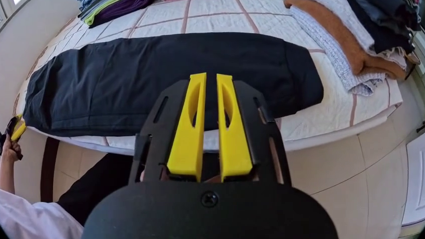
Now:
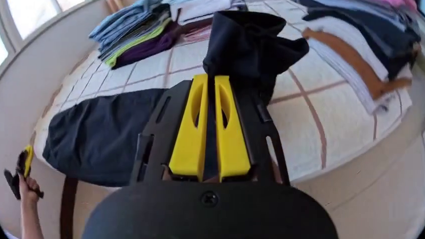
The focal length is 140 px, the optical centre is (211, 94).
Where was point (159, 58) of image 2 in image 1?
[132, 16]
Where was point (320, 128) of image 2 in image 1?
hidden
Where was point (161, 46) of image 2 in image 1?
[137, 4]
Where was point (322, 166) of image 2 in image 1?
hidden
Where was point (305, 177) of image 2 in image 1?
hidden
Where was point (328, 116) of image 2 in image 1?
hidden
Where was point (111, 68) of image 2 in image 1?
[89, 26]
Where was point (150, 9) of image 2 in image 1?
out of view
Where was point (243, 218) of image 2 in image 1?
on the gripper
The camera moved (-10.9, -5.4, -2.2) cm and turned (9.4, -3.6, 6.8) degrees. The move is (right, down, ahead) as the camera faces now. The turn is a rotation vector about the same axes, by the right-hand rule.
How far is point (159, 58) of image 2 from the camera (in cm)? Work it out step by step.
In image 1: (132, 16)
Lens distortion: too large to triangulate
Estimated depth: about 58.9 cm
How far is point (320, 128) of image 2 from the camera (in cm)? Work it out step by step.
In image 1: hidden, so can't triangulate
Estimated depth: about 25.9 cm
